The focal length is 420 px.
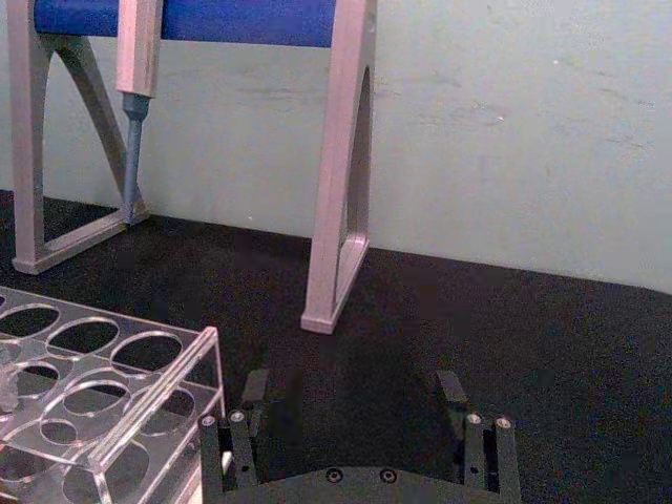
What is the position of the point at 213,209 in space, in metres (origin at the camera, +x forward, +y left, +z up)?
(0.508, 0.147, 0.053)

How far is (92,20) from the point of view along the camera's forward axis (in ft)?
1.068

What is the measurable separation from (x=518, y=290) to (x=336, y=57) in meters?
0.272

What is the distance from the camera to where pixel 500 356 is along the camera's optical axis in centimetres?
30.7

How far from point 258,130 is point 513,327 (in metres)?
0.324

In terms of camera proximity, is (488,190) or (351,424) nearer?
(351,424)

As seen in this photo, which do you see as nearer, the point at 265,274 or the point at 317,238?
the point at 317,238

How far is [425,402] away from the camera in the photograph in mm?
263

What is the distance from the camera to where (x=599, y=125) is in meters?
0.374

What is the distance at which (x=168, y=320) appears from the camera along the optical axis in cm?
32.7

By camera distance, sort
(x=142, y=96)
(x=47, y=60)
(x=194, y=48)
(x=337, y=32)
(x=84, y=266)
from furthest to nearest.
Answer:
(x=194, y=48) > (x=84, y=266) > (x=47, y=60) > (x=142, y=96) > (x=337, y=32)

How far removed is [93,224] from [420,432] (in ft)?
1.330

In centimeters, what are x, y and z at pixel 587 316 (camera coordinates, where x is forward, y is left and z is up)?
(36.3, -22.5, -5.7)

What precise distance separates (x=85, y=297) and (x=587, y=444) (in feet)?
1.260

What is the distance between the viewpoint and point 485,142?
404 mm

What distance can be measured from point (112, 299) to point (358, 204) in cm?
24.2

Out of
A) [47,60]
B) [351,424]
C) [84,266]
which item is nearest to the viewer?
[351,424]

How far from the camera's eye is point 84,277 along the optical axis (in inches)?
14.88

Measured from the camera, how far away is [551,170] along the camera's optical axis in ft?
1.307

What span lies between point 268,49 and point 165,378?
359 mm

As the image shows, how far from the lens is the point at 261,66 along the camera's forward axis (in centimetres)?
42.7

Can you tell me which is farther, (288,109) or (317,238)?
(288,109)

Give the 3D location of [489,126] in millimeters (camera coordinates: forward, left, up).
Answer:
(397, -151, 121)
